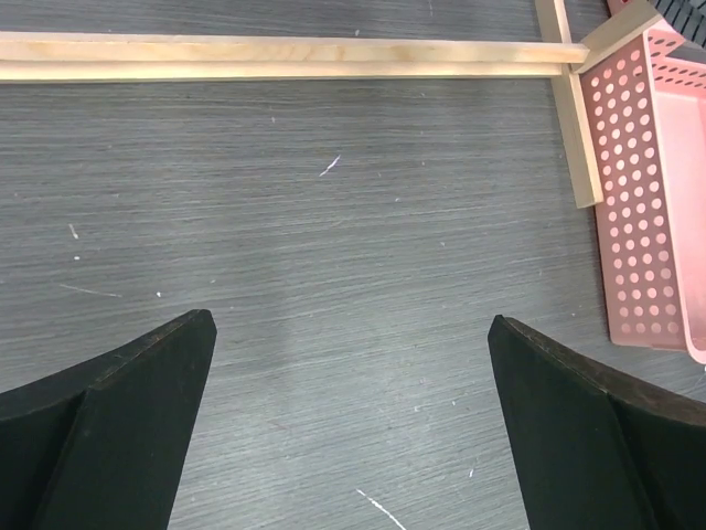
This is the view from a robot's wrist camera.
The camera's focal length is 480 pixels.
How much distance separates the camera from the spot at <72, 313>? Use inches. ~12in
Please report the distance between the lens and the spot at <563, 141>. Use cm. ~46cm
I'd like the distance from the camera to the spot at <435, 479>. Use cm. ~37cm
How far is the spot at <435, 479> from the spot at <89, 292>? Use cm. ~29cm
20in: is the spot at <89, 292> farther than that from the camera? no
